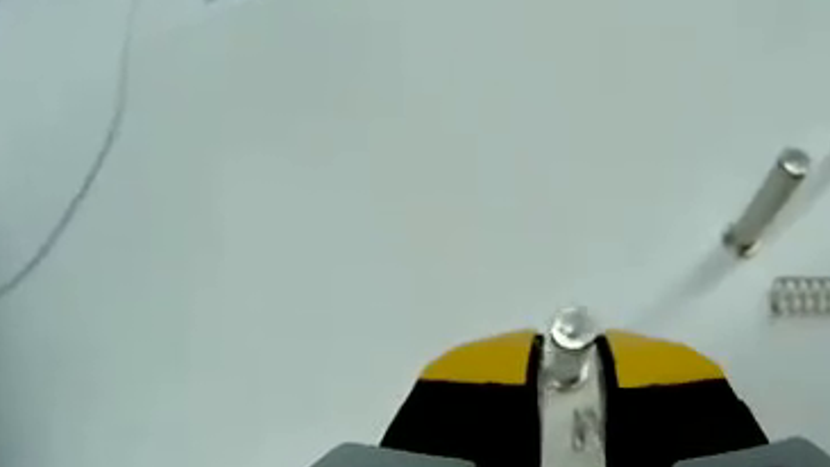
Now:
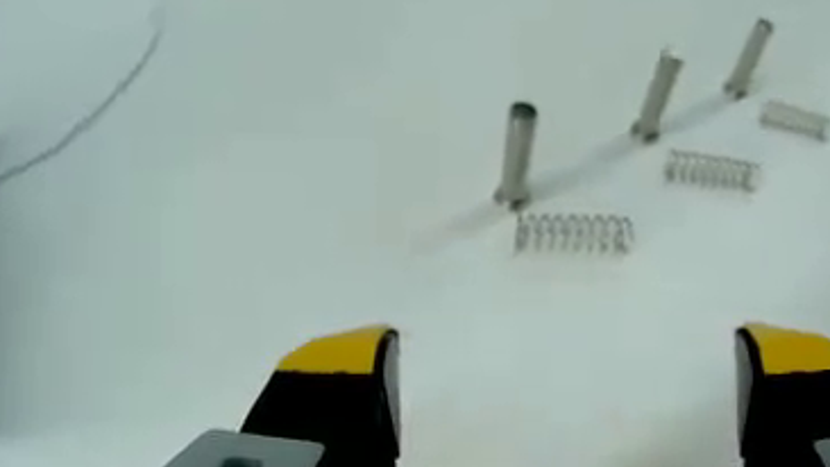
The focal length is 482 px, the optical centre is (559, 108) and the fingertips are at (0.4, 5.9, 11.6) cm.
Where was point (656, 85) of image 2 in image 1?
[767, 193]
